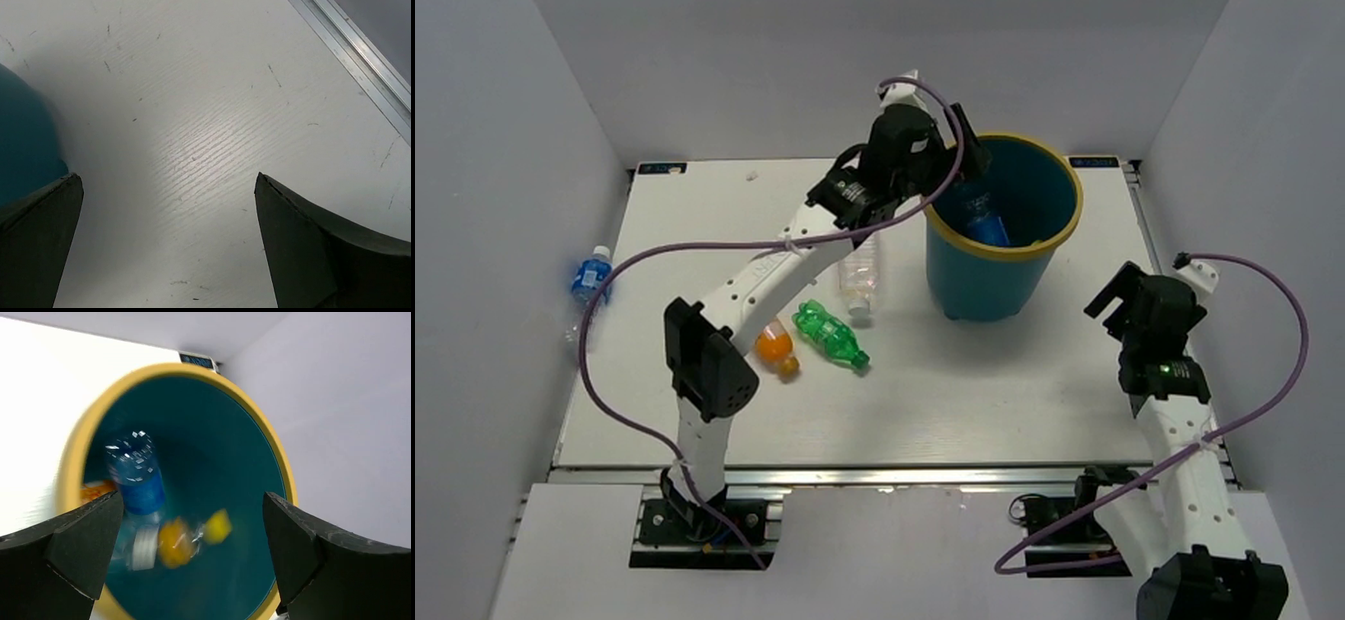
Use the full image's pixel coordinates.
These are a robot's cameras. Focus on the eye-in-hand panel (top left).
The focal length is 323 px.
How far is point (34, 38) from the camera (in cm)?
37.2
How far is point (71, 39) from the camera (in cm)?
36.1
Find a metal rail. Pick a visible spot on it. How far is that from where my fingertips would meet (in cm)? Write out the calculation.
Where the fingertips would meet: pixel (168, 182), depth: about 14.9 cm
Metal rail: pixel (346, 59), depth: about 29.4 cm
Ahead = object depth - fingertip depth = 29.4 - 14.9 = 14.5 cm
Right of the fingertips: about 15.8 cm
Down from the fingertips: about -9.6 cm
Straight-line distance = sqrt(ahead^2 + right^2 + down^2) = sqrt(14.5^2 + 15.8^2 + (-9.6)^2) = 23.5 cm
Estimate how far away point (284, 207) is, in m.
0.108
